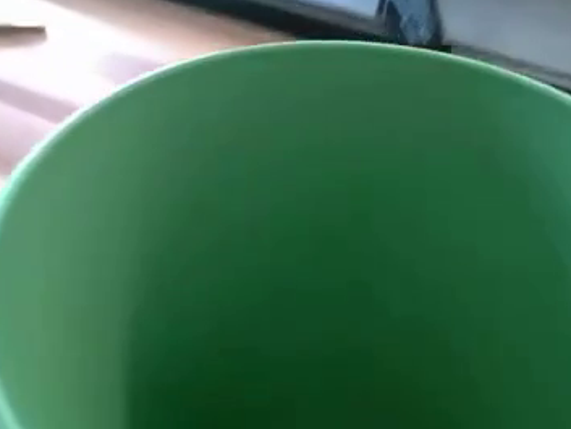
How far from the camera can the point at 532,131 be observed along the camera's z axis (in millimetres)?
85

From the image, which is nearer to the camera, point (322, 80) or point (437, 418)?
point (322, 80)

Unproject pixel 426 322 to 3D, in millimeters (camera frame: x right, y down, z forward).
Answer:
(29, 23, 110)

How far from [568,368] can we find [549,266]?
1.7 cm

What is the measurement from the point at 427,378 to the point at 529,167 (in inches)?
2.09

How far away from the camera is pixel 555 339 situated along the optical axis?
0.295ft

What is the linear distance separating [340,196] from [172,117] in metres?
0.036

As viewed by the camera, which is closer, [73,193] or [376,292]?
[73,193]

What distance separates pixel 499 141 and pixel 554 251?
0.80 inches

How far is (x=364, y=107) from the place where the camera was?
9.3 cm

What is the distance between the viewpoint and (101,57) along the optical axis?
32.3cm

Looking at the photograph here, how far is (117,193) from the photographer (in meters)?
0.080

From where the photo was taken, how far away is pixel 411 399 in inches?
4.74

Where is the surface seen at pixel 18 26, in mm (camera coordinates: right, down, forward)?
(-174, -122, 337)

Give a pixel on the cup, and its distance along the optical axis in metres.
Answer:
(367,272), 0.110 metres

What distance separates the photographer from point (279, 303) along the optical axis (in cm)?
11.5

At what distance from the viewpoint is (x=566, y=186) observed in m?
0.083
